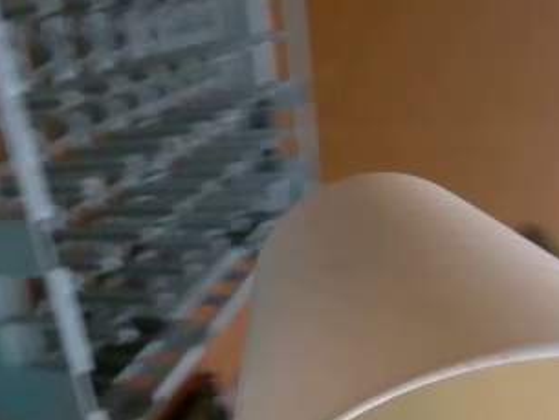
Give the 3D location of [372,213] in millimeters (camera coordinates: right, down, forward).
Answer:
(17, 1, 115)

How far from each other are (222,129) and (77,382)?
1.277 ft

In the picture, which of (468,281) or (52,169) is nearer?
(468,281)

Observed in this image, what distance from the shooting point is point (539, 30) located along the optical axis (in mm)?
836

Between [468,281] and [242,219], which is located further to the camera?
[242,219]

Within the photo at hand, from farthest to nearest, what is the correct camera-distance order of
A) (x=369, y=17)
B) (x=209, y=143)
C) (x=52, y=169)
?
(x=369, y=17)
(x=209, y=143)
(x=52, y=169)

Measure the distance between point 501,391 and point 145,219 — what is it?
17.83 inches

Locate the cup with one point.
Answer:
[470, 367]

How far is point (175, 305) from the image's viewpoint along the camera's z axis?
52.1 cm

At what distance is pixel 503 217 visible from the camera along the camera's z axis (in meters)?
0.918

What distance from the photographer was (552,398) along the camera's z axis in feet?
0.392

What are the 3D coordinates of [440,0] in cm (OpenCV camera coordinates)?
(21.8, -28.4, 85.8)

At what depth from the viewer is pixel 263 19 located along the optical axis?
2.318ft

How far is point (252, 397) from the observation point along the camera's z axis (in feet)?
0.280

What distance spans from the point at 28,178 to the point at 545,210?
792 millimetres

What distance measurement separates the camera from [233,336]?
0.736 meters

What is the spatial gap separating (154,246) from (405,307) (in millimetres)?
494

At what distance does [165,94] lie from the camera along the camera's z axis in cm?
57.0
